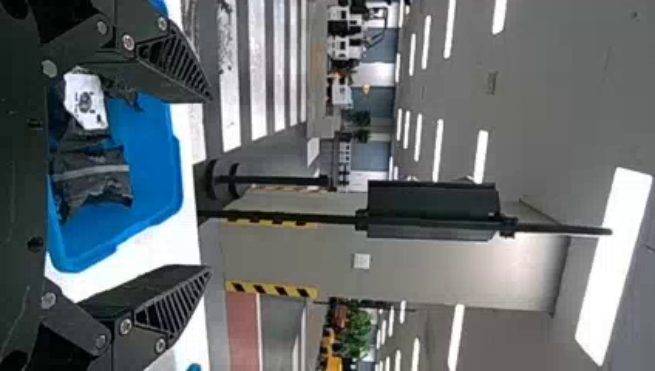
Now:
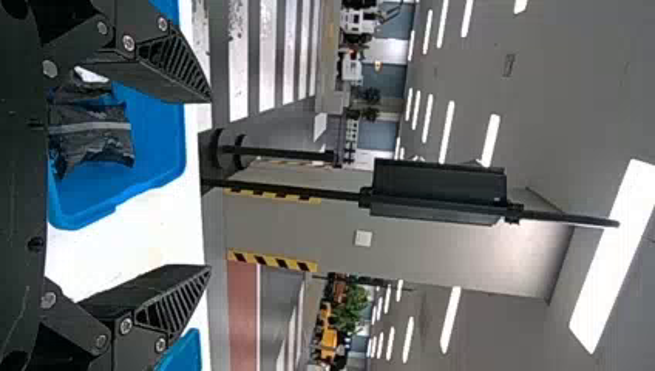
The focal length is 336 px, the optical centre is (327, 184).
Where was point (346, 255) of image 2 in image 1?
[346, 279]
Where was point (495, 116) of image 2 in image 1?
[483, 132]
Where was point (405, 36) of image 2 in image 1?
[391, 59]
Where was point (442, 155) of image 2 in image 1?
[435, 173]
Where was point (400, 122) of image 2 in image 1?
[392, 142]
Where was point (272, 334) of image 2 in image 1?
[275, 364]
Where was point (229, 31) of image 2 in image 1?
[219, 65]
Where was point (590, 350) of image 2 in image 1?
[599, 362]
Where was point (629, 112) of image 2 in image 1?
[609, 122]
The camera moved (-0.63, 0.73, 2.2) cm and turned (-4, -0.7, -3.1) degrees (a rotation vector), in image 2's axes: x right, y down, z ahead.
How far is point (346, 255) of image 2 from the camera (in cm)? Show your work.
Same point in image 1: (346, 279)
Lens distortion: small
With the camera's turn undone = (346, 279) rotated by (4, 0.7, 3.1) degrees = (345, 255)
Parallax in x = 345 − 346 = -1 px, too small to triangulate
Depth by eye ≈ 276.5 cm
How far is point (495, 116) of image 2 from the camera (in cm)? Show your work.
Same point in image 1: (483, 132)
Lens distortion: small
With the camera's turn undone = (483, 132) rotated by (4, 0.7, 3.1) degrees = (493, 116)
Parallax in x = 493 − 495 = -2 px, too small to triangulate
Depth by eye ≈ 420.2 cm
